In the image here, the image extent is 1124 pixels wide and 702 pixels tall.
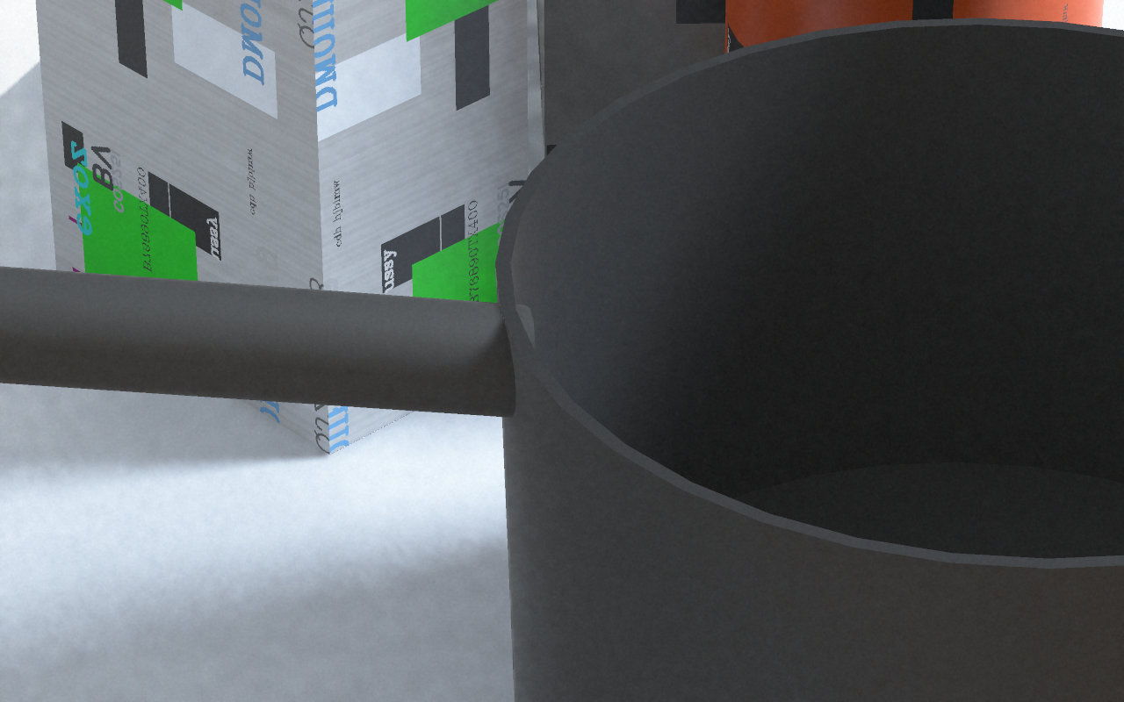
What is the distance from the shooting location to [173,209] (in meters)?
1.008

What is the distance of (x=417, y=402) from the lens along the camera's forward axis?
834 mm

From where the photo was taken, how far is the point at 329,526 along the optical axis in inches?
38.46

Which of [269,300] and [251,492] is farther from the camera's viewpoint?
[251,492]

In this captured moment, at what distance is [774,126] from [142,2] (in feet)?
0.496

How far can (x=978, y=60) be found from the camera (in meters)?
0.937

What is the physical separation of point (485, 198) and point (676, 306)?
78mm

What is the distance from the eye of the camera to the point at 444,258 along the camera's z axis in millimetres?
1000

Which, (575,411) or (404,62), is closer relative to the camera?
(575,411)

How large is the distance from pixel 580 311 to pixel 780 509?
88 mm

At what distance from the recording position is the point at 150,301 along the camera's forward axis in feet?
2.689

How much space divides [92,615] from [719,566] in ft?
0.674

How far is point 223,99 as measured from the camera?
3.198 ft

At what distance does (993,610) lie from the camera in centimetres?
77.4

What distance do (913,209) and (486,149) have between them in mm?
103

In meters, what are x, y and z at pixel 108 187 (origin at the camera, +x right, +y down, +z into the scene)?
(-0.106, -0.038, 1.025)

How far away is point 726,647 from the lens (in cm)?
80.1

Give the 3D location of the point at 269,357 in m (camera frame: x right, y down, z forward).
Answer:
(-0.055, 0.001, 0.823)

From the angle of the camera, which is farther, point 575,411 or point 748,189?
point 748,189

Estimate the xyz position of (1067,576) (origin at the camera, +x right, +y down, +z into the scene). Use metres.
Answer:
(0.089, 0.040, 0.768)

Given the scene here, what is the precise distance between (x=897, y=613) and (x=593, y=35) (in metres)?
0.331
